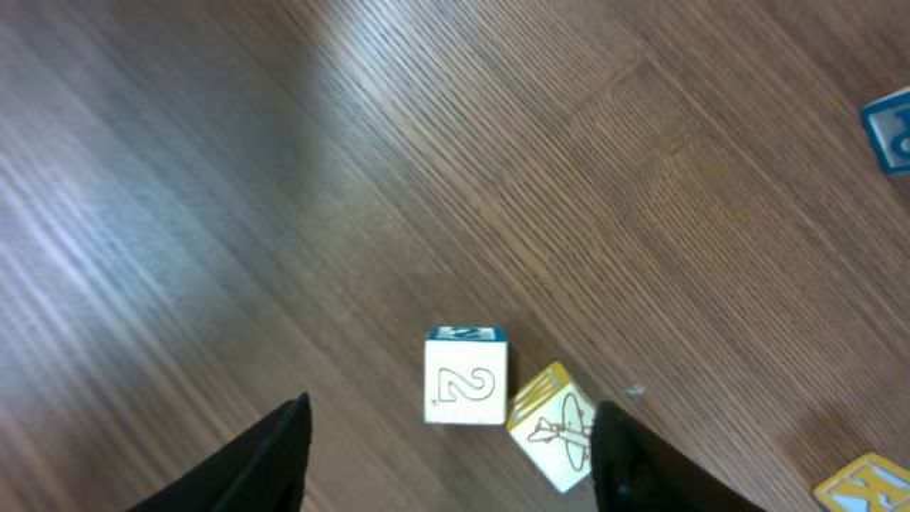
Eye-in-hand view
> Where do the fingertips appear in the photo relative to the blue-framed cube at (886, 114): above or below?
below
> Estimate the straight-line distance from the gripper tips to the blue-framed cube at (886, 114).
approximately 0.207 m
